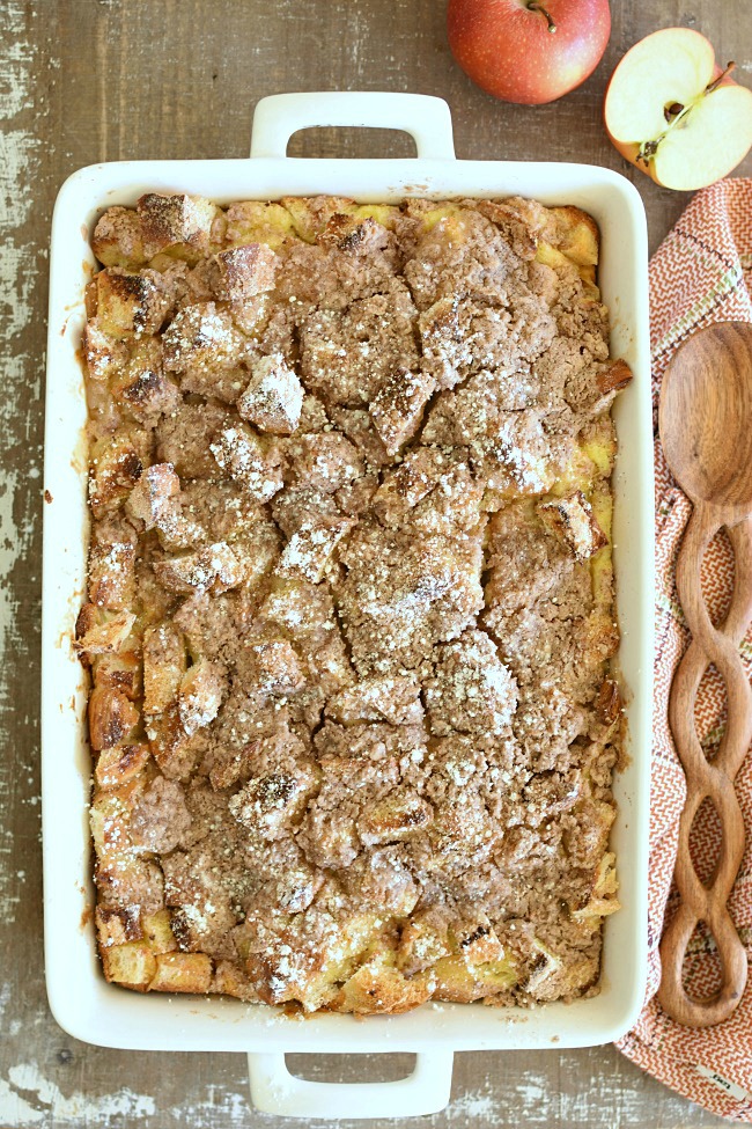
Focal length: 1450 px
Which would need a longer box to fit in, the baking dish handle at pixel <358, 114> or the white ceramic baking dish at pixel <69, 559>?
=> The white ceramic baking dish
Length of the custard soaked bread (longest side)?
=> Approx. 0.325 metres
Hey, how wide's the custard soaked bread?
=> Approx. 0.211 metres
Looking at the white ceramic baking dish at pixel <69, 559>, how wide is it?
=> Approx. 0.240 metres
Work out how far the baking dish handle at pixel <358, 114> is from the custard soaked bread at pixel <349, 600>.
=> Approx. 0.197 metres
please estimate depth for the white ceramic baking dish at pixel <69, 559>
=> Approx. 0.581 metres
